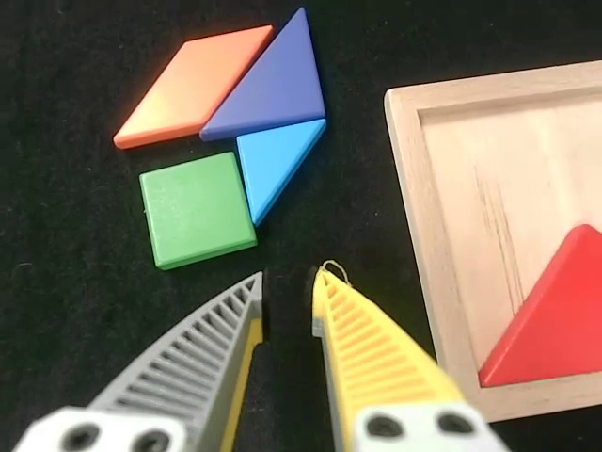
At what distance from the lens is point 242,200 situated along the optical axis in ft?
0.478

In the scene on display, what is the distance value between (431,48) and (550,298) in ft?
0.339

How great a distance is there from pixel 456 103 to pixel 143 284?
13.2 centimetres

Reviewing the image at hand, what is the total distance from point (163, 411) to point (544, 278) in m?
0.132

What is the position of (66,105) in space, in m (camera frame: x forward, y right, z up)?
(0.165, -0.086, 0.044)

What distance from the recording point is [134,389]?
0.276 feet

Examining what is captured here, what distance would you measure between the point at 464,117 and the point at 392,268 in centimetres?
6.5

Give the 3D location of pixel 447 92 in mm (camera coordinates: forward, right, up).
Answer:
(163, 59, 48)

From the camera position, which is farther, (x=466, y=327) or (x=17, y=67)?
(x=17, y=67)

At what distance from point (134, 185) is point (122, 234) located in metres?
0.019

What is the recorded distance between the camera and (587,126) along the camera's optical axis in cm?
16.4

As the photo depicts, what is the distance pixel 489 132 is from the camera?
0.533 feet

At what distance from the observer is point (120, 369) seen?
0.144 m

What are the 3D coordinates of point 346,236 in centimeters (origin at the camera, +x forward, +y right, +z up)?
(15.4, 2.0, -0.6)

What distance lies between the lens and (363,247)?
0.504 ft

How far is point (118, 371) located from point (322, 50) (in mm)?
140

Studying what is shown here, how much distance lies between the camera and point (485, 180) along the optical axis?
0.158 metres

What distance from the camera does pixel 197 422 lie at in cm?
7.5

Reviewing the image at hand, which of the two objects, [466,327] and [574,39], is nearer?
[466,327]

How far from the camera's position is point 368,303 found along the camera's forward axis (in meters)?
0.118

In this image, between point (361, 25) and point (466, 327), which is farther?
point (361, 25)
